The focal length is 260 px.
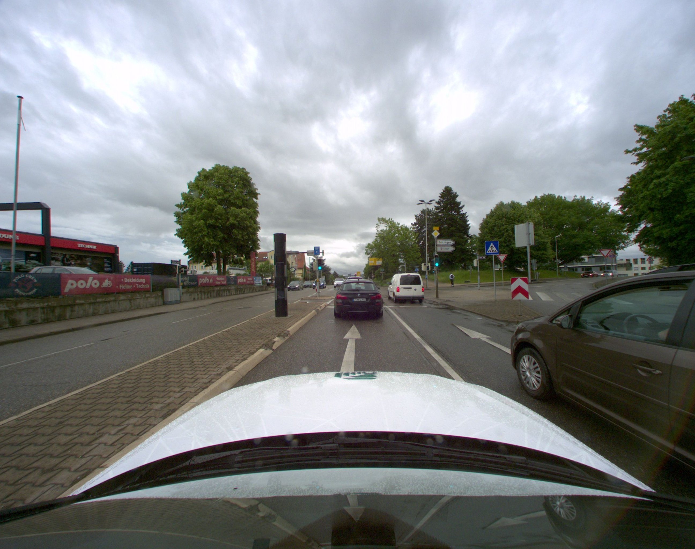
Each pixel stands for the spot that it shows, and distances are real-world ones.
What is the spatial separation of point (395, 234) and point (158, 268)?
124 feet

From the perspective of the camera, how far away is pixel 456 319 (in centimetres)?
907

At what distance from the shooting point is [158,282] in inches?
671

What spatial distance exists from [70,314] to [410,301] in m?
16.4

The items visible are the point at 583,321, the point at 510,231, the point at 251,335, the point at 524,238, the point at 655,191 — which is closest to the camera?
the point at 583,321

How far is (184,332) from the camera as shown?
302 inches

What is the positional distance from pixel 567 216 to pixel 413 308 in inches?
2486

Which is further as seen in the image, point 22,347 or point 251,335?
point 22,347

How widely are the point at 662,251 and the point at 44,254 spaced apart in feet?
216

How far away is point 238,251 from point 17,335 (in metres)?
28.9

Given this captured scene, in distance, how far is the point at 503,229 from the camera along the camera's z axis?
155 ft

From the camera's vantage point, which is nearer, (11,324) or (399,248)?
(11,324)

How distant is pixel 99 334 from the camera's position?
824 centimetres

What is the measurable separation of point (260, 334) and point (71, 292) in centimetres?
1166

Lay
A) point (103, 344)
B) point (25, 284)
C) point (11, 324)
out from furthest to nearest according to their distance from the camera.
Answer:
point (25, 284) → point (11, 324) → point (103, 344)

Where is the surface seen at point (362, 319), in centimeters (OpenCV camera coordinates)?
(35, 164, 923)

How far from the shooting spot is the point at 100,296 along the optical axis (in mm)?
12945

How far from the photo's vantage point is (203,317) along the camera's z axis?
11.1m

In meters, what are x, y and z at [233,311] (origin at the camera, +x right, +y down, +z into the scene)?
(-5.95, 1.89, 13.00)

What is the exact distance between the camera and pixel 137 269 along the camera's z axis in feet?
96.9

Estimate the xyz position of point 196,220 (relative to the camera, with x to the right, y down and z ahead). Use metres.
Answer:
(-19.07, -6.33, 31.78)

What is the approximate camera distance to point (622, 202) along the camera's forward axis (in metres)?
29.8
